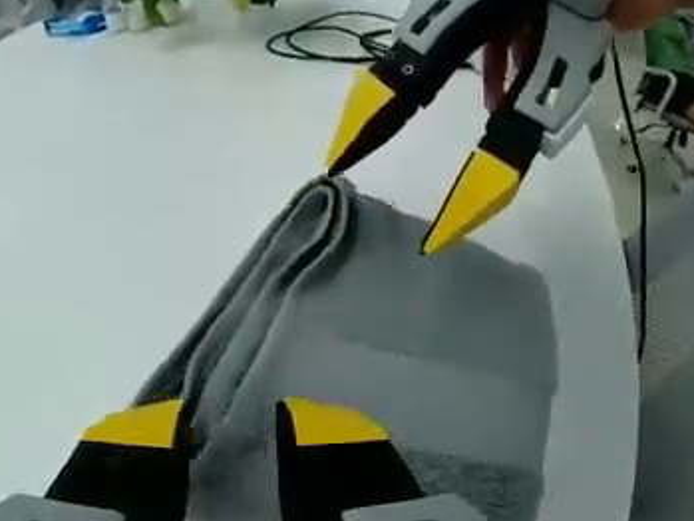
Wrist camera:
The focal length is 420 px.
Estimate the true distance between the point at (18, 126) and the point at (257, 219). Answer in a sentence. Between the point at (18, 126) and the point at (257, 219), the distance is 34.9cm.
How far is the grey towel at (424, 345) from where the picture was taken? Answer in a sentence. The grey towel at (424, 345) sits 23.2cm from the camera.
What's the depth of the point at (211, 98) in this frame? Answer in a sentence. In this image, the depth of the point at (211, 98) is roughly 42.5cm.
